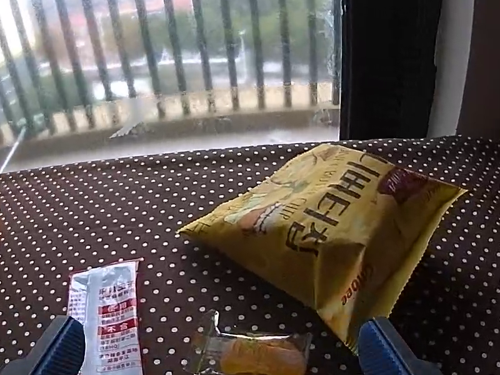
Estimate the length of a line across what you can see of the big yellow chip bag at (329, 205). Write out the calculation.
Physical size ≈ 10.5 cm
Endpoints: (274, 286), (366, 153)
Size in pixels = √((366 − 274)² + (286 − 153)²) = 162 px
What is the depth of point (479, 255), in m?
0.25
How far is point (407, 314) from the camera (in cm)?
22.3
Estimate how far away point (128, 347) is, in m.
0.22
